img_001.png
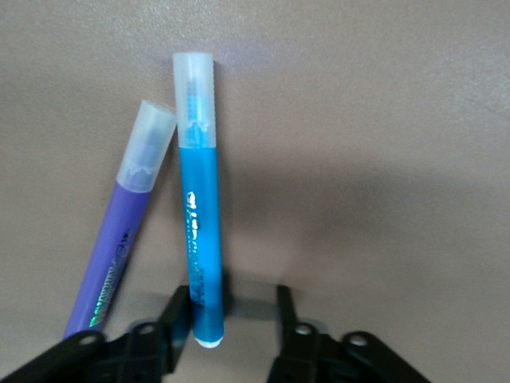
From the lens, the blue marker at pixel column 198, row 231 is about 5.0 inches away.
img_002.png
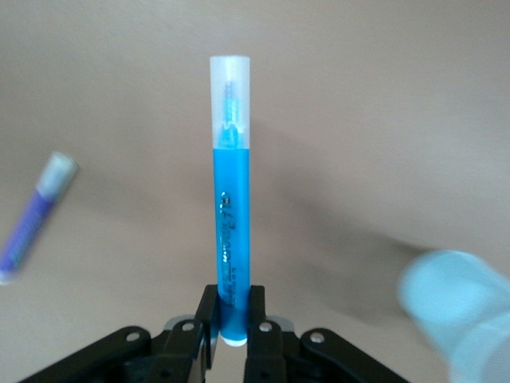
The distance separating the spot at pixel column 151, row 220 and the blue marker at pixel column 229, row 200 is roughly 6.7 inches.
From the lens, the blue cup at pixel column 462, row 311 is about 11.8 inches away.
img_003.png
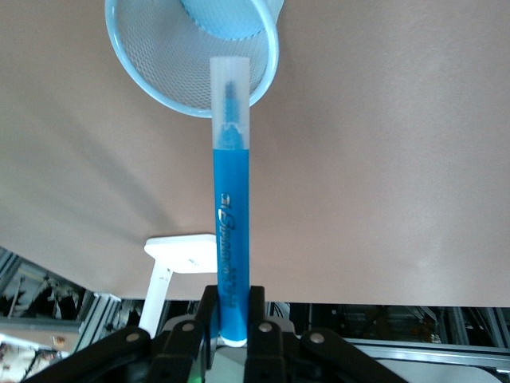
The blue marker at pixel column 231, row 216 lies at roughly 5.0 inches from the camera.
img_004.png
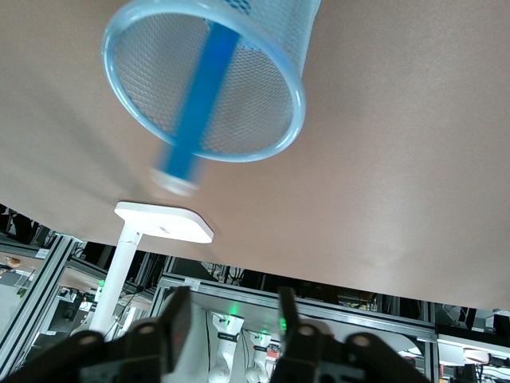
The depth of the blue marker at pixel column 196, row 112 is 5.1 inches.
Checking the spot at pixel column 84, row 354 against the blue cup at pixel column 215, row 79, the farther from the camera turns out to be the blue cup at pixel column 215, row 79.
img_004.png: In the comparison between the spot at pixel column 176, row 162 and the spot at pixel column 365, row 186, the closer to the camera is the spot at pixel column 176, row 162.
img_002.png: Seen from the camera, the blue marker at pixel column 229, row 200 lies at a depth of 4.9 inches.
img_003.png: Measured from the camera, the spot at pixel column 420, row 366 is 42.5 inches away.
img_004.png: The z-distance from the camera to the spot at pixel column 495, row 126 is 8.8 inches.
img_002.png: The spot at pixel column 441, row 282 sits 11.4 inches from the camera.
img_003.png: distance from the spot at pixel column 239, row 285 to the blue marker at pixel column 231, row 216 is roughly 1.3 inches
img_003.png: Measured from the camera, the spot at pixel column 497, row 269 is 18.6 inches away.
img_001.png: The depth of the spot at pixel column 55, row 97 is 4.8 inches.
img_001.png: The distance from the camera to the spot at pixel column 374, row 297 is 5.9 inches.
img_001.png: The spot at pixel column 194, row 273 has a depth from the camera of 5.2 inches.
